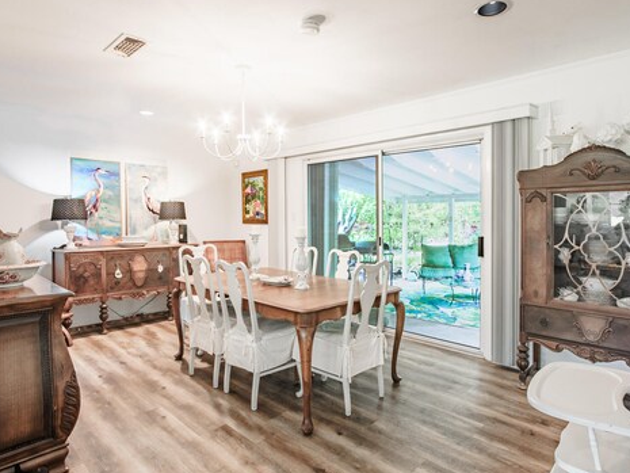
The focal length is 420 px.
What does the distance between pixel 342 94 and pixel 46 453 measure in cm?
338

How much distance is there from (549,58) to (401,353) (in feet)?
9.13

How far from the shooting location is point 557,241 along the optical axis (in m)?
2.84

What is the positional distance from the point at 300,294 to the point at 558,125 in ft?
7.95

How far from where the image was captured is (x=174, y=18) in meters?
2.53

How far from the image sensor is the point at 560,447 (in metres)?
1.50

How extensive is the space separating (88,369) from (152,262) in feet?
5.19

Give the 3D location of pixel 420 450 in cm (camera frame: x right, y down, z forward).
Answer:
(59, 117, 227)

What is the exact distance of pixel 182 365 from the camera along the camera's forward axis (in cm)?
376

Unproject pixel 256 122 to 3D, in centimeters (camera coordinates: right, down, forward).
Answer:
(-69, -140, 520)

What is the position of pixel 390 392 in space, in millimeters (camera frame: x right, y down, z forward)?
(563, 1138, 3044)

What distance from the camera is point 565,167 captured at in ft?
9.02

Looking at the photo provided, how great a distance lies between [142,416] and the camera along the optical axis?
9.37ft

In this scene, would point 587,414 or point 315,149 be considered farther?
point 315,149

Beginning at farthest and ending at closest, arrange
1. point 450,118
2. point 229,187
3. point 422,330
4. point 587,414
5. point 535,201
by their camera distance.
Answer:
point 229,187 > point 422,330 > point 450,118 > point 535,201 > point 587,414

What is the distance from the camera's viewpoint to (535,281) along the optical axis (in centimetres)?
290

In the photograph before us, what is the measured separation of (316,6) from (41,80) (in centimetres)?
275

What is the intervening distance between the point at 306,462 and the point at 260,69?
2781 mm

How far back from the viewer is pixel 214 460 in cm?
230

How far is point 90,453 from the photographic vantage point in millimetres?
2453

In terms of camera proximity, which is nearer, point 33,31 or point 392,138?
point 33,31

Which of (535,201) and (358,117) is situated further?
(358,117)

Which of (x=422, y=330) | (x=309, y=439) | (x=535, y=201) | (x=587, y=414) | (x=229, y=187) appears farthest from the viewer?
(x=229, y=187)
